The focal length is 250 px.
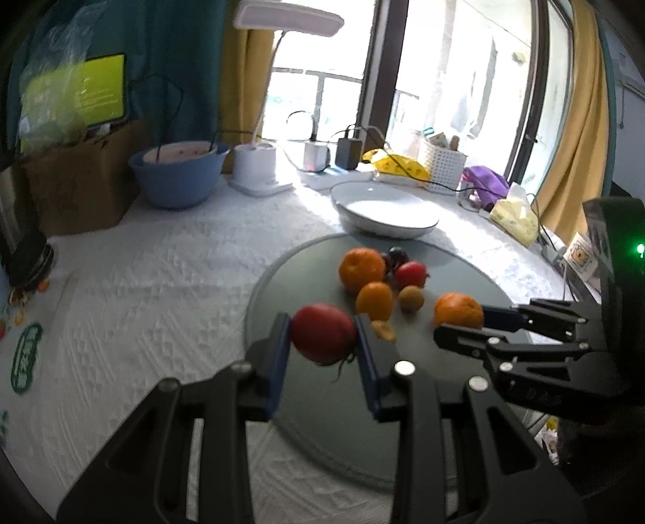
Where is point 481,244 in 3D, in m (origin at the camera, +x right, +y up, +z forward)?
(0.285, 0.027, 0.371)

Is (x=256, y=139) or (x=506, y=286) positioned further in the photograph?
(x=256, y=139)

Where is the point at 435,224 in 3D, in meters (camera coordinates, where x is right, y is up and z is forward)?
(0.165, 0.052, 0.324)

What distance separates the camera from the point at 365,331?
9.8 cm

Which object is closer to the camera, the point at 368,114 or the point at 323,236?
the point at 323,236

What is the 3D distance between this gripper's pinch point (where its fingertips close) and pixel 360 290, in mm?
82

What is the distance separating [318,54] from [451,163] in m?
1.705

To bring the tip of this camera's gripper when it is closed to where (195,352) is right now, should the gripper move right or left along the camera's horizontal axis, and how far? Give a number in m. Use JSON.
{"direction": "left", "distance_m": 0.096}

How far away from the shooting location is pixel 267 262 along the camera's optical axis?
0.867 ft

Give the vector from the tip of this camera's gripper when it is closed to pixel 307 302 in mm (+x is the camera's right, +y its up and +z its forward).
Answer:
(-11, -4, 92)

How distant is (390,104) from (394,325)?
567mm

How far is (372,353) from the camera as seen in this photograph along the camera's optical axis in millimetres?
82

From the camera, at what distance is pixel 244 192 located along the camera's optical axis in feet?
1.315

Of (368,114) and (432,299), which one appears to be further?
(368,114)

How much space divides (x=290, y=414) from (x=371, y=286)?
0.390ft

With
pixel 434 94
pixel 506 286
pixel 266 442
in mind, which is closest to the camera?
pixel 266 442

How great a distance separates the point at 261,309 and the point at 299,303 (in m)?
0.035

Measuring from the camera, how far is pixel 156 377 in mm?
137

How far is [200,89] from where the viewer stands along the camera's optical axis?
13.12 inches

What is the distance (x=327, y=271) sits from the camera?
0.263 m

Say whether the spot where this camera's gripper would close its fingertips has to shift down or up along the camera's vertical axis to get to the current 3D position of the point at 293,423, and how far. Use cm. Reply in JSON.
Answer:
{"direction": "down", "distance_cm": 7.1}

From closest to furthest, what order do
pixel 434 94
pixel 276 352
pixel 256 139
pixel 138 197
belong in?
1. pixel 276 352
2. pixel 138 197
3. pixel 256 139
4. pixel 434 94

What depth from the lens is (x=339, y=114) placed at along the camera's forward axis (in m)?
1.869

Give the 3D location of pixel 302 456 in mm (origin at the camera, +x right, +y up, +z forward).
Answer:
(-11, -122, 118)

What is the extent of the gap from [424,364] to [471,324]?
5.6 centimetres

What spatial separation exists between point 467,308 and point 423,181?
0.471m

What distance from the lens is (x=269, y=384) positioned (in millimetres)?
68
